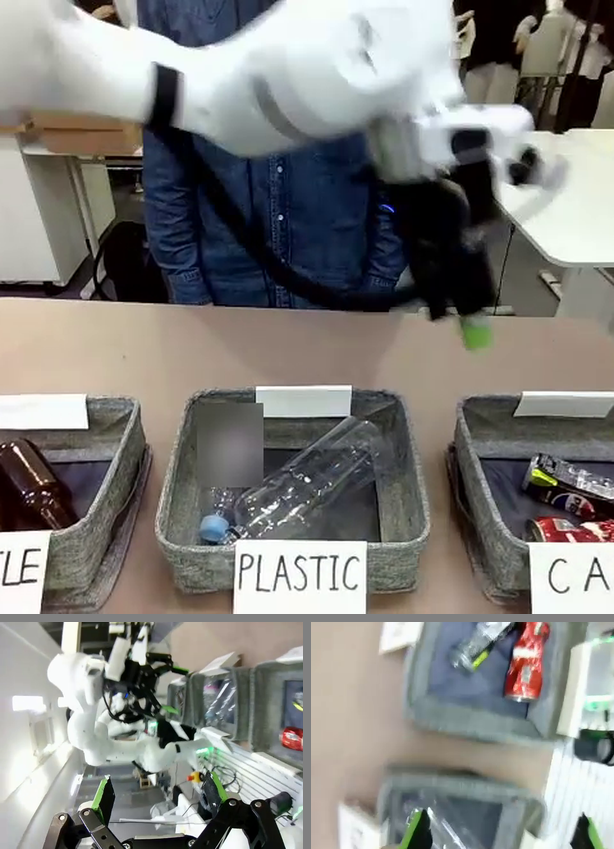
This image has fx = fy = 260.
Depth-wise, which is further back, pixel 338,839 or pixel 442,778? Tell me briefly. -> Farther: pixel 338,839
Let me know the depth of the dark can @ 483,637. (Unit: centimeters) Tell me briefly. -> The camera is 35.9 cm from the dark can @ 483,637.
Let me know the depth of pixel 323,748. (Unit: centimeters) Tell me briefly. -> Around 36.3 cm.
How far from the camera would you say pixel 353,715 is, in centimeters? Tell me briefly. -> Close to 37.1 cm.
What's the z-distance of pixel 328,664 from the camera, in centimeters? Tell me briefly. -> I'd estimate 35.9 cm.
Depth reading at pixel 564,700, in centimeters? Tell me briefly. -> Roughly 34.8 cm from the viewpoint.
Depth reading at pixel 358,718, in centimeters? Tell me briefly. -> Pixel 358,718 sits about 37.2 cm away.
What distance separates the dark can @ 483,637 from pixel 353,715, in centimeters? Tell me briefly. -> My estimate is 22.0 cm.
